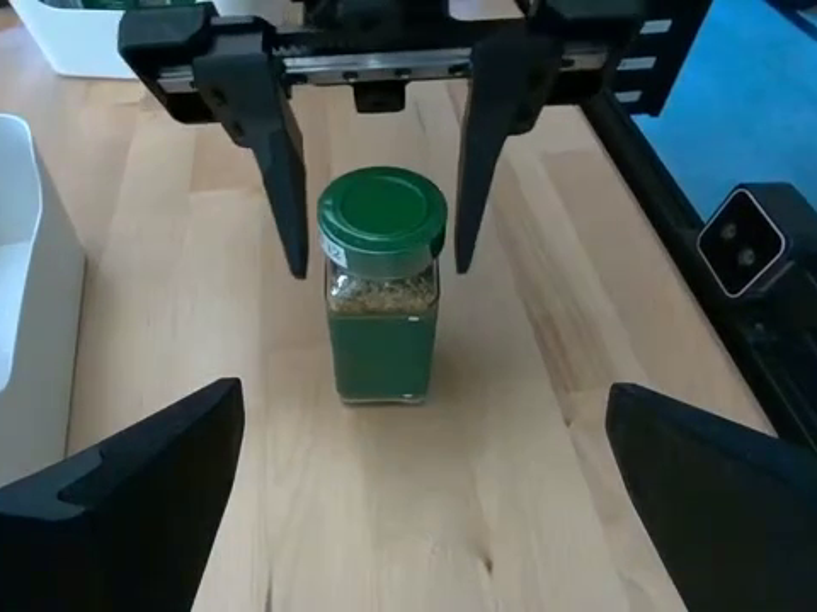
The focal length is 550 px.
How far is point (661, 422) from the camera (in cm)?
8.8
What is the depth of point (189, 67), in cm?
18.9
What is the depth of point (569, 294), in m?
0.30
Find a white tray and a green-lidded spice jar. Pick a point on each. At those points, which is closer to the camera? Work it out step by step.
White tray: pixel (0, 198), depth ~ 30.4 cm
Green-lidded spice jar: pixel (382, 203), depth ~ 18.8 cm
Compare the depths: 18.8 < 30.4
Closer to the camera: green-lidded spice jar
